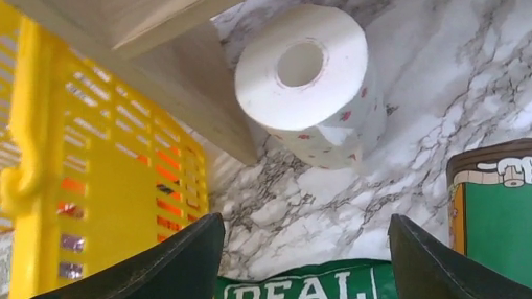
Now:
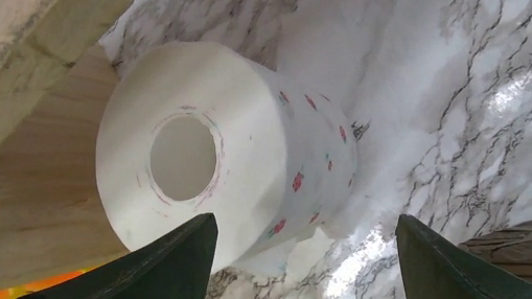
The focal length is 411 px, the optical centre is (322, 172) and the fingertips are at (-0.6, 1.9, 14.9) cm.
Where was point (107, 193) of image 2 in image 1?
[241, 79]
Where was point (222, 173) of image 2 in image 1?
[324, 74]
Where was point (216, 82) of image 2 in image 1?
[333, 27]
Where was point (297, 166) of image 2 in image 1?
[366, 84]
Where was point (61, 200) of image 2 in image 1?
[197, 87]
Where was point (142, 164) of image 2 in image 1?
[272, 65]
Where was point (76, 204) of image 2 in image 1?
[204, 93]
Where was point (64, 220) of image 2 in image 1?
[198, 96]
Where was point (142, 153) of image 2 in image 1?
[274, 59]
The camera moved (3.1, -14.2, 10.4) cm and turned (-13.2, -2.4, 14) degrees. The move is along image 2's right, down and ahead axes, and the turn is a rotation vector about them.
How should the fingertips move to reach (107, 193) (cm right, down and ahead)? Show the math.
In image 1: (241, 79)
Lens distortion: small
Without the rotation = (241, 79) rotated by (13.2, 2.4, -14) degrees = (220, -3)
Parallax in y = -3 - 193 = -196 px
Pixels from centre = -3 - 172 = -175 px
Depth = (focal length * move down - pixels from centre * move ahead) / parallax = (411 * (-14.2) - (-175) * 10.4) / (-196) = (-5836.2 - (-1820)) / (-196) = -4016.2 / (-196) = 20.5 cm
Right of the camera ~ -10.9 cm
Down from the camera ~ 1.1 cm
From the fingertips = (right, down, depth) - fingertips = (-10.9, 1.1, 20.5) - (-0.6, 1.9, 14.9) = (-10.3, -0.8, 5.6) cm
Is that point where the fingertips would close? no
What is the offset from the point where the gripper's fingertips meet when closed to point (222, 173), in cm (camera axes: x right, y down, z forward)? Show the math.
In image 1: (324, 74)
Lens distortion: small
Without the rotation = (324, 74) rotated by (13.2, 2.4, -14) degrees = (304, -32)
Parallax in y = -32 - 173 = -205 px
Pixels from centre = -32 - 172 = -204 px
Depth = (focal length * move down - pixels from centre * move ahead) / parallax = (411 * (-14.2) - (-204) * 10.4) / (-205) = (-5836.2 - (-2121.6)) / (-205) = -3714.6 / (-205) = 18.1 cm
Right of the camera = (x - centre x) * depth / focal length = (222 - 322) * 18.1 / 411 = -4.4 cm
Down from the camera = (y - centre y) * depth / focal length = (173 - 172) * 18.1 / 411 = 0.0 cm
From the fingertips = (right, down, depth) - fingertips = (-4.4, 0.0, 18.1) - (-0.6, 1.9, 14.9) = (-3.8, -1.9, 3.2) cm
Is that point where the fingertips would close? no
